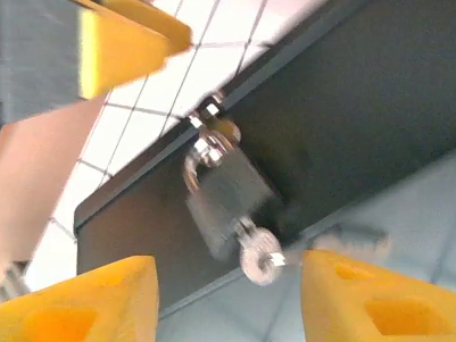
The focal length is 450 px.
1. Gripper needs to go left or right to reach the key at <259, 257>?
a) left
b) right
b
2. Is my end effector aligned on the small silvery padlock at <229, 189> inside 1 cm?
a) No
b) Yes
a
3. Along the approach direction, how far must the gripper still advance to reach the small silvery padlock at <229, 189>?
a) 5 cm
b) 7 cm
b
